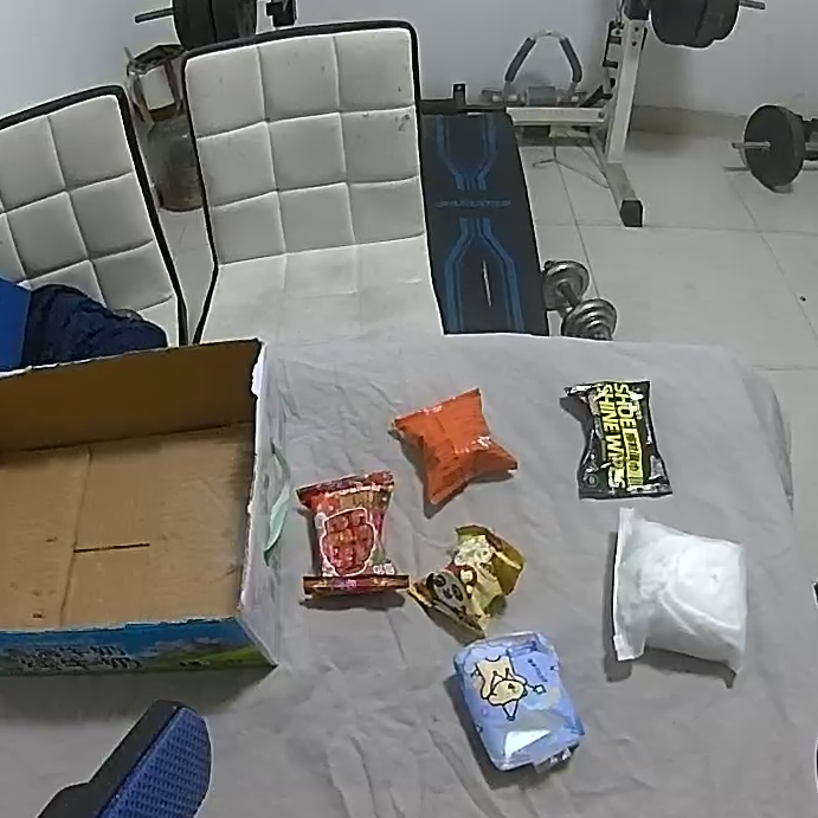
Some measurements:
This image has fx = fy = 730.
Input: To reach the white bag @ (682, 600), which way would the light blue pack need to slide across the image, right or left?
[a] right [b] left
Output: a
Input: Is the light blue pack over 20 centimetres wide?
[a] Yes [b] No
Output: b
